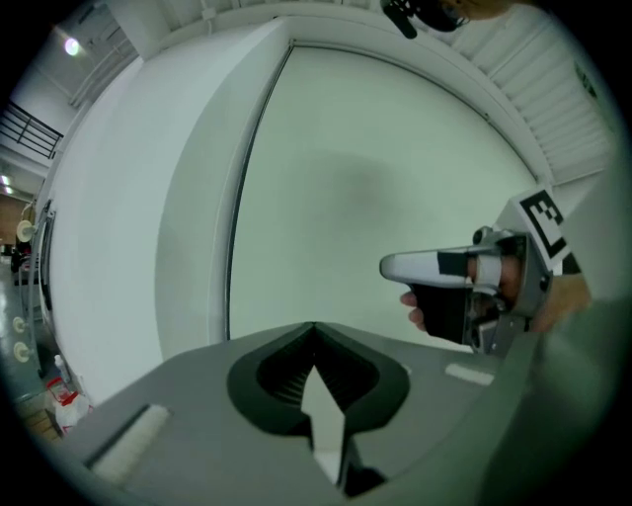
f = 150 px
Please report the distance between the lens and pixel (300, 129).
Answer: 393 millimetres
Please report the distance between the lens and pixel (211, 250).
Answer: 324 millimetres
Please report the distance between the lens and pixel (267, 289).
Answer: 345 millimetres
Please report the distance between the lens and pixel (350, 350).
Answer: 66 millimetres
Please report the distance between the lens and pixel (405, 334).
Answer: 358 millimetres
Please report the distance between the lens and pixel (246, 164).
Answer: 370 millimetres
